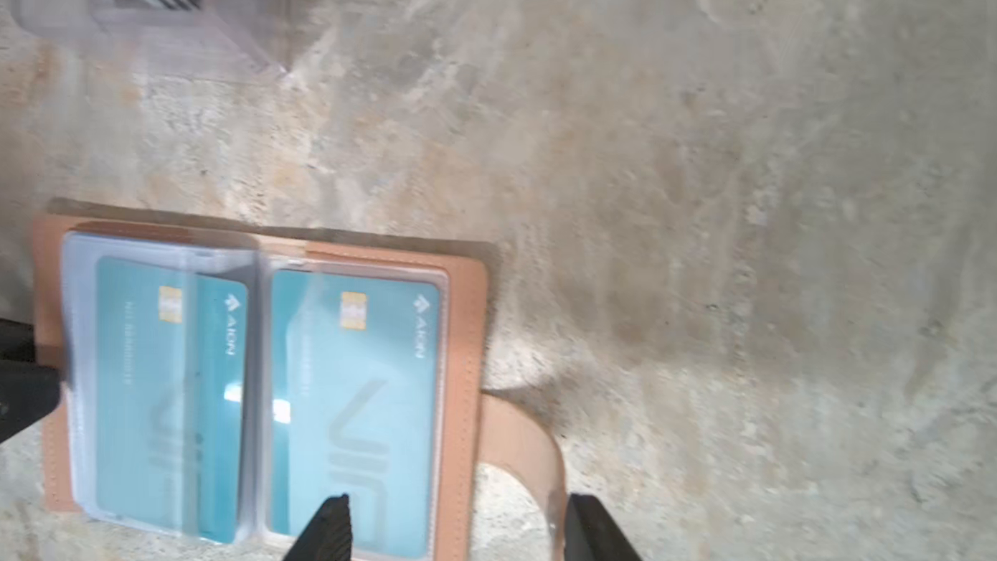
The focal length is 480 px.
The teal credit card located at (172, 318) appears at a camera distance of 6.4 inches.
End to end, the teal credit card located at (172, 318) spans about 3.4 inches.
